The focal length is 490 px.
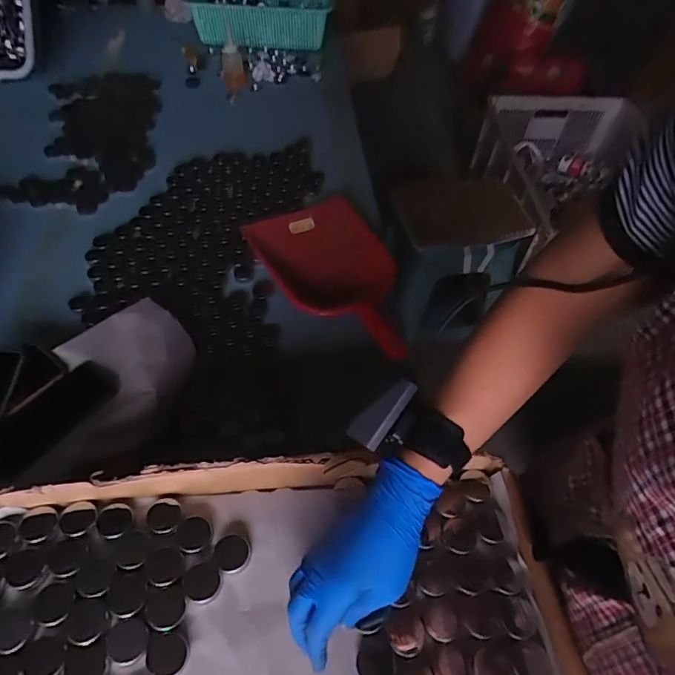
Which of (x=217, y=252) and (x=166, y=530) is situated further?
(x=217, y=252)

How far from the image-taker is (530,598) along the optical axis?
1.500ft

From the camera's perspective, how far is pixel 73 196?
1132 mm

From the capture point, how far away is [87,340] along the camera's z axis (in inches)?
28.84

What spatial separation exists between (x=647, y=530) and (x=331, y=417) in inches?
21.61

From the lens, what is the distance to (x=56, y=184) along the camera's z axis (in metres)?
1.14

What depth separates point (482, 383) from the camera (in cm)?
40.3

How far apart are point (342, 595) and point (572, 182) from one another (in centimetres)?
211.5

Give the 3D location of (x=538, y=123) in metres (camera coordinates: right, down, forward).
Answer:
(0.828, -0.880, 2.031)

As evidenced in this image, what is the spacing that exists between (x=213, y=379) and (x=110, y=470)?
0.706 feet

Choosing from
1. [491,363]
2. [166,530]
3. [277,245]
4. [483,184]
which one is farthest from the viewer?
[483,184]

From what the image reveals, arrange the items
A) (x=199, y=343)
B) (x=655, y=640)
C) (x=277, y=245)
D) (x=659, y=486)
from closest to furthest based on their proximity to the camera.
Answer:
(x=659, y=486)
(x=655, y=640)
(x=199, y=343)
(x=277, y=245)

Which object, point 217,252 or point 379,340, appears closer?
point 379,340

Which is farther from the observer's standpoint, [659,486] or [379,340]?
[379,340]

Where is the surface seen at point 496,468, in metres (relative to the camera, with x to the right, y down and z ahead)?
(0.164, 0.135, 0.508)

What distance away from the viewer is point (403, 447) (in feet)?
1.32

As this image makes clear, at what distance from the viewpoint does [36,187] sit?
3.746ft

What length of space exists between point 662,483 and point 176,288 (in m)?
0.80

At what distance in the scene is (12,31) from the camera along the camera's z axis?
1466 mm

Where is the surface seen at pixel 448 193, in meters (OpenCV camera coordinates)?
(0.356, -0.461, 1.588)

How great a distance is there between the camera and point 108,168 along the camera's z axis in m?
1.18

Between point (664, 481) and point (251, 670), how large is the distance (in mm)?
365

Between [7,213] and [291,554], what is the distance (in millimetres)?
919
